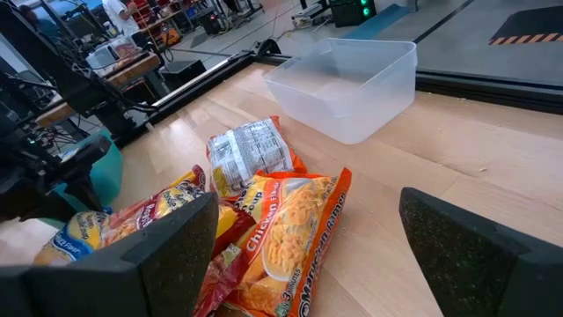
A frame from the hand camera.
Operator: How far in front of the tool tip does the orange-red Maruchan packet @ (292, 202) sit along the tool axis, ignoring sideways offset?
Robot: Close to 11.1 centimeters.
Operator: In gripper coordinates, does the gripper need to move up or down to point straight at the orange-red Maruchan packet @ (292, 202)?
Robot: The gripper should go down.
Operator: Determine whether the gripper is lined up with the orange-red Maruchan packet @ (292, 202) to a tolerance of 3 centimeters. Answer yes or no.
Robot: no
